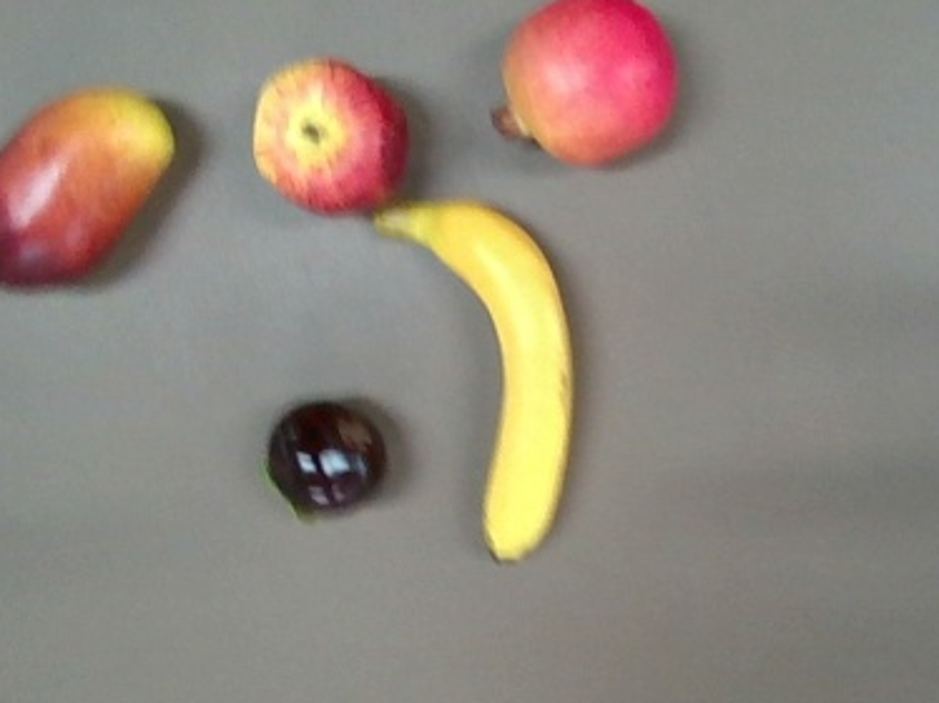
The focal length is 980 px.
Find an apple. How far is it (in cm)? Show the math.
Location: (327, 131)
Edge pixels: (254, 138), (407, 138)
Span in pixels = 407 - 254 = 153 px
Actual span ≈ 6.9 cm
Depth = focal length · actual span / span in pixels = 980 · 6.9 / 153 = 44.2 cm
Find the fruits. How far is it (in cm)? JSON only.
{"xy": [525, 465], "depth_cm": 49.4}
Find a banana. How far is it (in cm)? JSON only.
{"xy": [513, 367], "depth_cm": 48.2}
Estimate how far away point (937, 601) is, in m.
0.531
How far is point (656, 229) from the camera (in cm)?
49.9
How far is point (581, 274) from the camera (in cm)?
50.5
